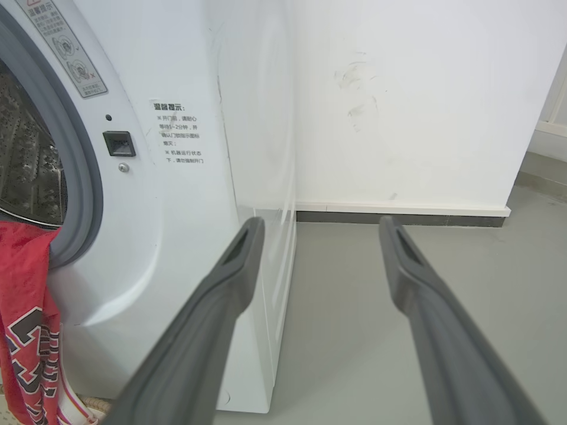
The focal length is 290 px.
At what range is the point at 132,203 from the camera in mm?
301

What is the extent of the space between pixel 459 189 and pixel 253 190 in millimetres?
786

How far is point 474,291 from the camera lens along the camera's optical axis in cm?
69.6

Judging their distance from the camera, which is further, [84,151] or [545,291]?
[545,291]

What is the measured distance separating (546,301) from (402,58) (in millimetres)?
713

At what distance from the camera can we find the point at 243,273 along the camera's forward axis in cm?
8.7

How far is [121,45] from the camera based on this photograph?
20.2 cm

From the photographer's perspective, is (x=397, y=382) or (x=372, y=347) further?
(x=372, y=347)

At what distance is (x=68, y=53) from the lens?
231 millimetres

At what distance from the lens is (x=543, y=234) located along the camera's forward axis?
85.3 centimetres

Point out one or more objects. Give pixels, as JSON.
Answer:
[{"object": "dark baseboard", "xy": [401, 218]}]

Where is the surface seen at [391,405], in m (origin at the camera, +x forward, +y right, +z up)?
(0.497, 0.191, -0.344)

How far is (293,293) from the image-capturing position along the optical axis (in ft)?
2.427

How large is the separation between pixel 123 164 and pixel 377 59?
678 mm

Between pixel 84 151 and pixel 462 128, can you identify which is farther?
pixel 462 128

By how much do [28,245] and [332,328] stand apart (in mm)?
539

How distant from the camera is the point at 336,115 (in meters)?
0.805

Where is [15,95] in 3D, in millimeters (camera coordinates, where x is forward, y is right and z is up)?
(640, -558, 244)
